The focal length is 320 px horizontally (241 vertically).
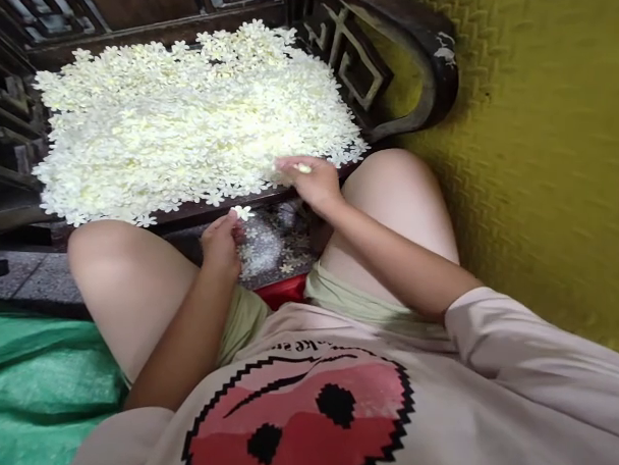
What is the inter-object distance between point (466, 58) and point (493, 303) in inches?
13.32

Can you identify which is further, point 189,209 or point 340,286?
point 189,209

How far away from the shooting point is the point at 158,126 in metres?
0.39

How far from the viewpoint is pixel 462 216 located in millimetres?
505

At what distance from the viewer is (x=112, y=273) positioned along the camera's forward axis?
0.39 m

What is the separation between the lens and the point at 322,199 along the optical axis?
0.39 metres

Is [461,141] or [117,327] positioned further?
[461,141]

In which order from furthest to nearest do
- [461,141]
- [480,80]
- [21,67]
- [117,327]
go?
[21,67]
[461,141]
[117,327]
[480,80]

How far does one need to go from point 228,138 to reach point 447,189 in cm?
34.6

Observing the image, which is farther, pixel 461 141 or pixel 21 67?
pixel 21 67

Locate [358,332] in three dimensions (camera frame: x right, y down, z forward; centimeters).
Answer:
(5.2, 14.3, 39.9)

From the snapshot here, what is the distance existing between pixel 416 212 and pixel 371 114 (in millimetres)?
259

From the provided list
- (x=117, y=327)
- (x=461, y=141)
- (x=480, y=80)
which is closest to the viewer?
(x=480, y=80)

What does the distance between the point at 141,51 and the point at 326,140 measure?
1.473ft

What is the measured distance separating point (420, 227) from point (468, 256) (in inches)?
6.26

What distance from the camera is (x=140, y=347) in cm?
38.1

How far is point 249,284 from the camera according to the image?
2.815 ft

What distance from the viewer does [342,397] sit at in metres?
0.26

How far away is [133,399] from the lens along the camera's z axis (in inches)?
12.81

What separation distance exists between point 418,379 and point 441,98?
35.9 cm

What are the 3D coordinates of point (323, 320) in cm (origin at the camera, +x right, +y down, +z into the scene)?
(1.4, 13.3, 41.1)

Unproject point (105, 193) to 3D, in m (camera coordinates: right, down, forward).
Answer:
(-0.324, -0.079, 0.469)

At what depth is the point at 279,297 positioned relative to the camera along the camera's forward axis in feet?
1.85
